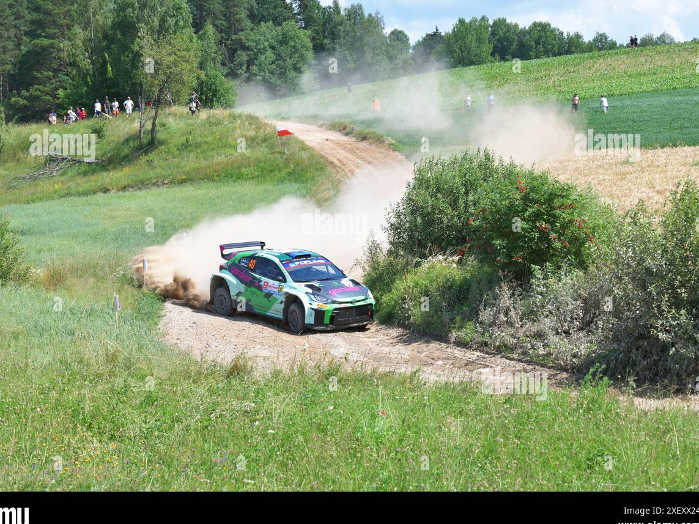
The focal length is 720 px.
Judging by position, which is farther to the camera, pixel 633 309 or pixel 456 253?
pixel 456 253

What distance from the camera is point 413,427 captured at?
8.64 meters

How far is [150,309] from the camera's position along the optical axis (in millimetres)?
18780

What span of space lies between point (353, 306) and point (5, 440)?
10.6m

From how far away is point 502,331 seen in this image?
53.6ft

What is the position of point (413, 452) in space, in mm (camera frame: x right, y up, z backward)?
(688, -2060, -7787)

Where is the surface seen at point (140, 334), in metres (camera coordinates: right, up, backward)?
(-4.31, -1.49, -14.66)

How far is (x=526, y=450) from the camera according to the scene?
780cm

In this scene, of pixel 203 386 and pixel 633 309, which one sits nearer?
pixel 203 386

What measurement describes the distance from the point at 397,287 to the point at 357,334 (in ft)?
7.40

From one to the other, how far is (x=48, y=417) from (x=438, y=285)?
1183 centimetres

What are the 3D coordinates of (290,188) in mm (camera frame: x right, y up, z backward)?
(-3094, 3826, -37181)

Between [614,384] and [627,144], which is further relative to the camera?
[627,144]

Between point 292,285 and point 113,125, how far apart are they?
42145 millimetres

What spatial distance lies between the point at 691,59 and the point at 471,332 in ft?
207

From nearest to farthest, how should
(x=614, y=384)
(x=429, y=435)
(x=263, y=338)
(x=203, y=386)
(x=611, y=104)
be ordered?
(x=429, y=435) → (x=203, y=386) → (x=614, y=384) → (x=263, y=338) → (x=611, y=104)

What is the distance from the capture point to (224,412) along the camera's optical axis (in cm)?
911

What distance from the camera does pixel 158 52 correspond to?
46.1 metres

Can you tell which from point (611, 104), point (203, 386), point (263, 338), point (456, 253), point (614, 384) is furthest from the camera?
point (611, 104)

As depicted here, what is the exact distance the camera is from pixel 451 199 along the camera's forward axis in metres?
21.5

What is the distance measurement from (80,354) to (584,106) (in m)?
48.8

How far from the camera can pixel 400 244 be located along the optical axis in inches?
863

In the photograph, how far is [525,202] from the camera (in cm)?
1724
